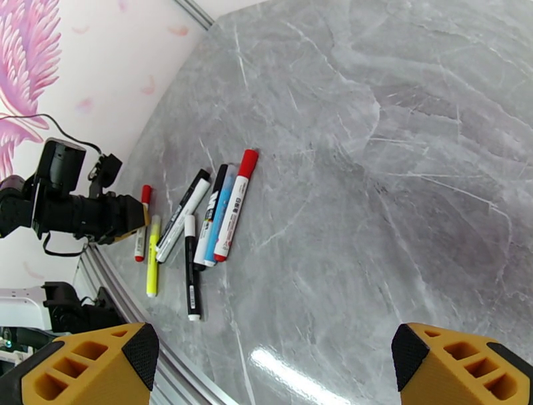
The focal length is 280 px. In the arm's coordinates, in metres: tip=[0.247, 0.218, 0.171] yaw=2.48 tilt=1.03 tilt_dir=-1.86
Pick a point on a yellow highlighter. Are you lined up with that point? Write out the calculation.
Yellow highlighter: pixel (156, 220)
Spot straight below the gripper: (375, 329)
Gap right in the image: about -0.323 m
Gap up in the image: about 0.174 m
Image right, in the arm's axes = (cos(yaw), sin(yaw)) = (cos(2.48), sin(2.48)) = (-0.789, 0.614)
Image up, in the arm's axes = (-sin(yaw), cos(yaw)) = (-0.614, -0.789)
Move = gap right * image right + gap up * image up = -0.323 * (-0.789, 0.614) + 0.174 * (-0.614, -0.789) = (0.148, -0.336) m
New position = tip + move = (0.247, 0.218) + (0.148, -0.336) = (0.395, -0.118) m
Distance to move = sqrt(0.148^2 + (-0.336)^2) = 0.367 m
Lined up (within 0.02 m)? 0.367 >= 0.02, so no
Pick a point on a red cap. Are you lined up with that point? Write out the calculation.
Red cap: pixel (250, 156)
Spot straight below the gripper: (375, 329)
Gap right in the image: about -0.125 m
Gap up in the image: about 0.214 m
Image right, in the arm's axes = (cos(yaw), sin(yaw)) = (cos(2.48), sin(2.48)) = (-0.789, 0.614)
Image up, in the arm's axes = (-sin(yaw), cos(yaw)) = (-0.614, -0.789)
Move = gap right * image right + gap up * image up = -0.125 * (-0.789, 0.614) + 0.214 * (-0.614, -0.789) = (-0.033, -0.246) m
New position = tip + move = (0.247, 0.218) + (-0.033, -0.246) = (0.214, -0.028) m
Distance to move = sqrt((-0.033)^2 + (-0.246)^2) = 0.248 m
Lined up (within 0.02 m)? 0.248 >= 0.02, so no
